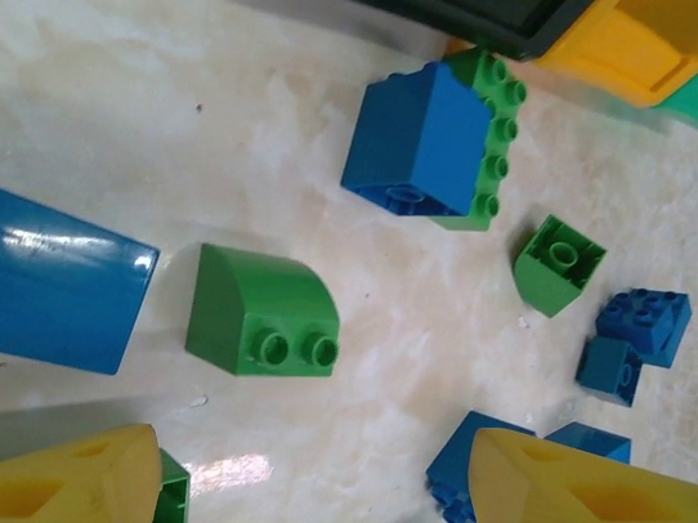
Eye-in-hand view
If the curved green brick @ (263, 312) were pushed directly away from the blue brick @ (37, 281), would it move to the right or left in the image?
Right

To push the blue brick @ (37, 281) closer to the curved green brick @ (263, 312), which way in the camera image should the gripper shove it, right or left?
Right

